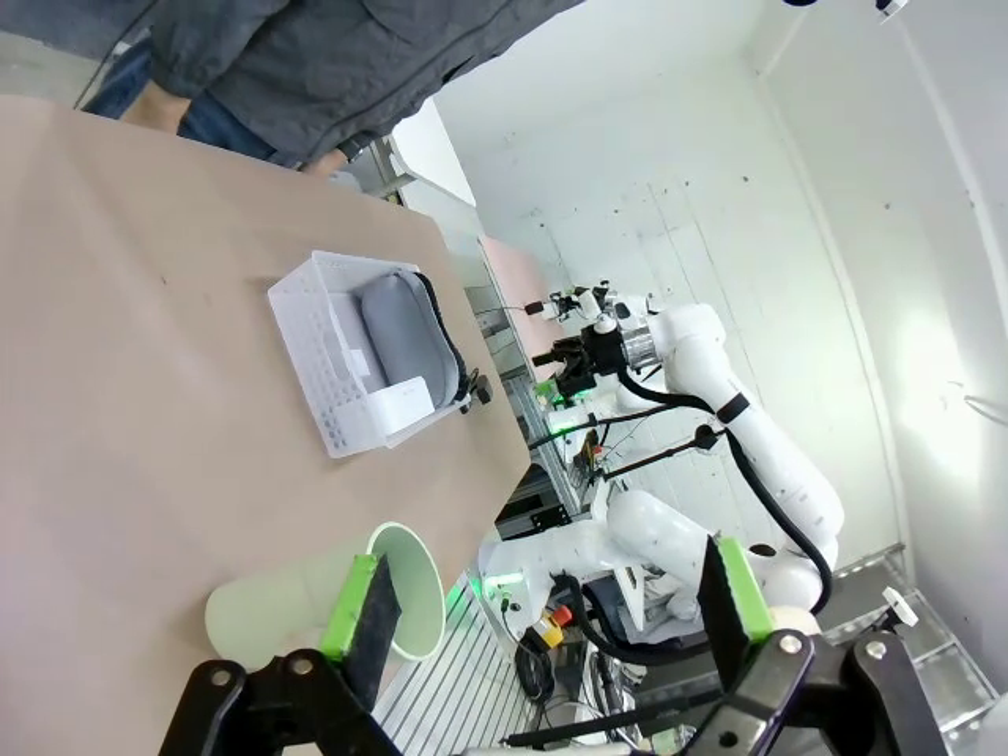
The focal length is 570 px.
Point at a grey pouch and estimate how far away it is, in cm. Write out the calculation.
Location: (400, 314)
Endpoints: (386, 276), (440, 408)
Span in pixels = sqrt((440 - 386)^2 + (408 - 276)^2) = 143 px
Physical span ≈ 18.6 cm
Distance = focal length * physical span / span in pixels = 570 * 18.6 / 143 = 74.1 cm
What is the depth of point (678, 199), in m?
3.07
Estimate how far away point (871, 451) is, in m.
3.02
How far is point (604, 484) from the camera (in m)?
2.48
